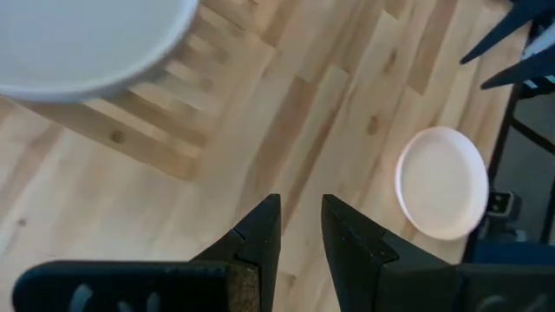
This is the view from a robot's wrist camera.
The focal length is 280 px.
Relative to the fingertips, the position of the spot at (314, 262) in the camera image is lower.
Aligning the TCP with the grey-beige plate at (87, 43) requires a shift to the left.
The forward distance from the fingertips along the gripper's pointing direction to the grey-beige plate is 96 mm.
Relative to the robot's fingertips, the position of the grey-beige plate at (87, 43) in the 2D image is higher.
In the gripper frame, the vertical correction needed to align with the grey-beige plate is 64 mm up.
